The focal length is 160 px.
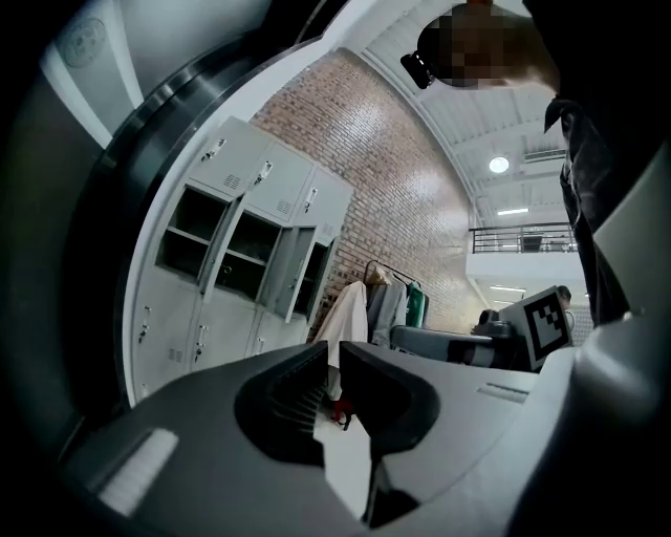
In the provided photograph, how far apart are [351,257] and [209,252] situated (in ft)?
4.106

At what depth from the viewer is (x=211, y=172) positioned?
1.918ft

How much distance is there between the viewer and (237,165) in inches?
25.68

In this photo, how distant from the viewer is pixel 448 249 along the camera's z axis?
10.362 ft

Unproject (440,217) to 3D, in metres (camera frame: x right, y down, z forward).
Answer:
(2.247, -1.052, 2.945)

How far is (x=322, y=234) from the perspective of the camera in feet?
3.098

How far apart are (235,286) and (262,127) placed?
1363 mm

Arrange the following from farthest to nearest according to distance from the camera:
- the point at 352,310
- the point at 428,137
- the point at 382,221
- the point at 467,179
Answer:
the point at 467,179, the point at 428,137, the point at 382,221, the point at 352,310

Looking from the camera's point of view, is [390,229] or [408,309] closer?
[408,309]

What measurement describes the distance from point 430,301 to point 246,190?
3.146 meters

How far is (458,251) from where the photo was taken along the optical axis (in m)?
3.666

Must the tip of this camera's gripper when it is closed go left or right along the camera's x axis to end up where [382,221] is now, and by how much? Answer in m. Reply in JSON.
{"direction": "right", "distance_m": 0.565}

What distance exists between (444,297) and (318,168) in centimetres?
357.4

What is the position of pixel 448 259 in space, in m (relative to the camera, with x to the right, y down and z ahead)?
(2.565, -0.163, 3.169)

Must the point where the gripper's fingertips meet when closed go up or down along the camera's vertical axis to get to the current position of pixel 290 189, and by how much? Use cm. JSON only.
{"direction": "up", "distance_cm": 49.1}

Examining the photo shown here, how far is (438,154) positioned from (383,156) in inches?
110.67

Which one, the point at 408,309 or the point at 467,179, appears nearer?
the point at 408,309

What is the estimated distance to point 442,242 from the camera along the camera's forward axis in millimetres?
2982

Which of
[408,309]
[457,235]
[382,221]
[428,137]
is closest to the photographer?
[408,309]

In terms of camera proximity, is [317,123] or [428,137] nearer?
[317,123]

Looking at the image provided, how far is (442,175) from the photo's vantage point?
321.7 centimetres

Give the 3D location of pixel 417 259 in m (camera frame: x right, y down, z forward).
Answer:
(1.309, -0.114, 2.359)

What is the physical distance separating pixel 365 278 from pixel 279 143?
4.149ft

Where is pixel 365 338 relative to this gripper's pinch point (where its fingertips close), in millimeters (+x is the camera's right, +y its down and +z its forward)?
(241, 550, 1141)

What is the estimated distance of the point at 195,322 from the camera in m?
0.577

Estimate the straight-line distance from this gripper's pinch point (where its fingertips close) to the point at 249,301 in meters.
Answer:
0.773

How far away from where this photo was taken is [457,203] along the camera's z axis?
148.85 inches
